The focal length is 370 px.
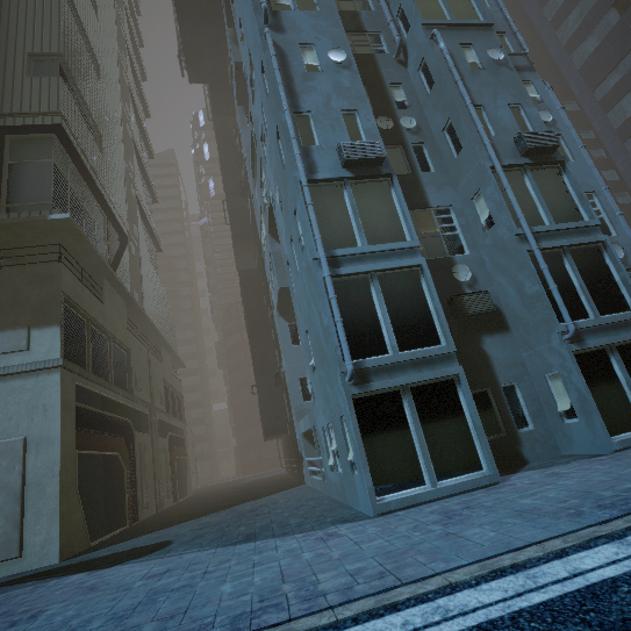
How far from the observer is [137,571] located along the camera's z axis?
24.5 feet

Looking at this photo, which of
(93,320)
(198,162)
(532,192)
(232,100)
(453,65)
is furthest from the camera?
(198,162)

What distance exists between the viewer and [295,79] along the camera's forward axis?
39.0 ft

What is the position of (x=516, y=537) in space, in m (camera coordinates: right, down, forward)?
(2.54, 2.81, 4.67)

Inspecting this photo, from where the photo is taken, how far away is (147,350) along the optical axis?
24936 mm

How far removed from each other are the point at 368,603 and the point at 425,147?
45.9 feet

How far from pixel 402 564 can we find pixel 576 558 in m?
1.90

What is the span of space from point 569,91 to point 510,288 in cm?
2960

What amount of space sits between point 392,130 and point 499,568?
1368cm

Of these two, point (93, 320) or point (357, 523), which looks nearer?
point (357, 523)

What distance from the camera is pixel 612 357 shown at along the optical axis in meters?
9.91

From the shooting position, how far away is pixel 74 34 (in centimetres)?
2061

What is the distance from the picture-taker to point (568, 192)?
12.0 metres

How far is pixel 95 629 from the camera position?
4698 millimetres

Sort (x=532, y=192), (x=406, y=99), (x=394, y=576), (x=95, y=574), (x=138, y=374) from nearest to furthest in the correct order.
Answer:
1. (x=394, y=576)
2. (x=95, y=574)
3. (x=532, y=192)
4. (x=406, y=99)
5. (x=138, y=374)

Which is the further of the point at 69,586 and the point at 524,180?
the point at 524,180

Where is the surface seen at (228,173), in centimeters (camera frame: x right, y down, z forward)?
(-710, -1153, 3040)

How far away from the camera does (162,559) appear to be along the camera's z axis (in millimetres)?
8087

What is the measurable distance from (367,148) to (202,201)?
7079cm

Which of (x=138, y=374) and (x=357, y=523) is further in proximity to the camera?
(x=138, y=374)

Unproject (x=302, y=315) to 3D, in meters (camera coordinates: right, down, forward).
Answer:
(-0.43, 0.00, 12.23)

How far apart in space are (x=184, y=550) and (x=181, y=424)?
1037 inches

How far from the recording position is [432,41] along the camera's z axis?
1358cm
